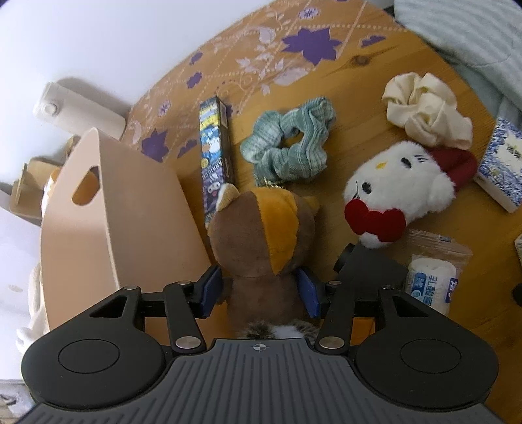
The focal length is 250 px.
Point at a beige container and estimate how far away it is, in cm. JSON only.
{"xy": [114, 212], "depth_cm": 12.8}
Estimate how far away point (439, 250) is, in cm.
13.0
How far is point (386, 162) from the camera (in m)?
0.125
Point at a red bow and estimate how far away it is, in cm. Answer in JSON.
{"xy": [390, 225], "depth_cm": 11.9}
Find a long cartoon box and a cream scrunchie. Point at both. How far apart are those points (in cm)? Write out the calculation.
Long cartoon box: at (215, 147), depth ≈ 21.1 cm
Cream scrunchie: at (427, 108), depth ≈ 11.8 cm
Gap across the image ≈ 14.6 cm
Depth gap = 21.1 - 11.8 = 9.3 cm
Total distance = √(gap across the image² + depth gap²) = √(14.6² + 9.3²) = 17.3 cm
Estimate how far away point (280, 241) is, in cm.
13.2
